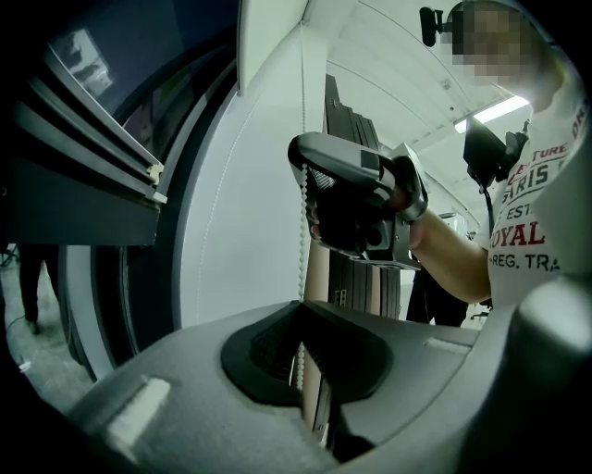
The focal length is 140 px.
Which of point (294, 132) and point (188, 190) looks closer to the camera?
point (188, 190)

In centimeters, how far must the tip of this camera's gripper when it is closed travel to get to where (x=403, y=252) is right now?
10.7

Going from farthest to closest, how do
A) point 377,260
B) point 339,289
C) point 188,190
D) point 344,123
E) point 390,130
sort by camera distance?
1. point 390,130
2. point 344,123
3. point 339,289
4. point 188,190
5. point 377,260

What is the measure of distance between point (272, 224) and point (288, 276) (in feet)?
0.335

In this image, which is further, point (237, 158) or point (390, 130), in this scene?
point (390, 130)

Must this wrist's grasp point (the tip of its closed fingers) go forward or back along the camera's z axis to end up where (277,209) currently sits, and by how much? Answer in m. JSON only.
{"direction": "forward", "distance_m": 0.150}

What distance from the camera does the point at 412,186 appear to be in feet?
0.359

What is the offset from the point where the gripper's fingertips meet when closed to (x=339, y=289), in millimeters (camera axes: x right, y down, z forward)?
(104, 85, 234)

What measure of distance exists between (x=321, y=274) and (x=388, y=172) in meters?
0.266

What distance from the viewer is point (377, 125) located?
61.57 inches

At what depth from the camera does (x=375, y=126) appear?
5.232ft

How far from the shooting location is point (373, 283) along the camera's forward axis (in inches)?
19.02

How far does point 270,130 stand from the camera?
0.870 ft

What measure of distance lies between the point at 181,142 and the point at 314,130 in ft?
0.942

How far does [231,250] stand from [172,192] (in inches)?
5.92

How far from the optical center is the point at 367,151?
0.340 ft

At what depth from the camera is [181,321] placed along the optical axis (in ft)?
0.653

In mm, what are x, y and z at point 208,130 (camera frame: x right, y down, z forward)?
(-176, -209, 210)

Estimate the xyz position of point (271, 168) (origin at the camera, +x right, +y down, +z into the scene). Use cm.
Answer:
(-5.1, -13.5, 26.1)

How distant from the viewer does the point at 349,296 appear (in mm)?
355

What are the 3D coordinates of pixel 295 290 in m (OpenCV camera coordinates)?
(-0.003, 0.104, 0.259)

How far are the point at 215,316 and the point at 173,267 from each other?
0.382 feet

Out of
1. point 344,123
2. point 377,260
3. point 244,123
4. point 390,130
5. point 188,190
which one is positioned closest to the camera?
point 377,260

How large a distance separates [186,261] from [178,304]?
0.084 m

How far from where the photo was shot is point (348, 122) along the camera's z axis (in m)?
0.536

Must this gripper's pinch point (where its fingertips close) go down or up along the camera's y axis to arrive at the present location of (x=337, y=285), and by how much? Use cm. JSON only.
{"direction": "down", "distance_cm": 7.3}

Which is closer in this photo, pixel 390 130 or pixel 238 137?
pixel 238 137
